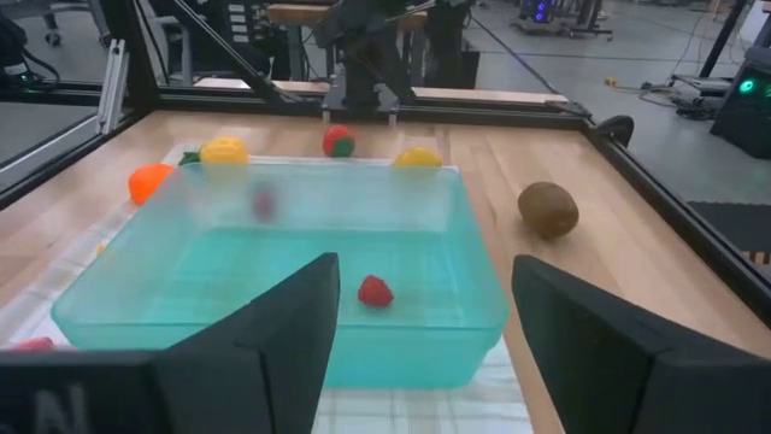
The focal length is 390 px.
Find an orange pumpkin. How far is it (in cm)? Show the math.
Pixel: (148, 176)
Endpoints: (131, 196), (160, 162)
Size in pixels = √((160 - 131)² + (196 - 162)²) = 45 px
Actual size ≈ 4.4 cm
Distance = focal length × actual size / size in pixels = 390 × 4.4 / 45 = 38.1 cm
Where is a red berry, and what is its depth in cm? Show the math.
Pixel: (376, 295)
Endpoints: (361, 285), (391, 300)
Size in pixels = √((391 - 361)² + (300 - 285)²) = 34 px
Actual size ≈ 2.6 cm
Distance = focal length × actual size / size in pixels = 390 × 2.6 / 34 = 29.8 cm
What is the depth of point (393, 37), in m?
0.358
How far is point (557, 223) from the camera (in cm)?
37.5
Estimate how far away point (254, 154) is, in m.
0.528
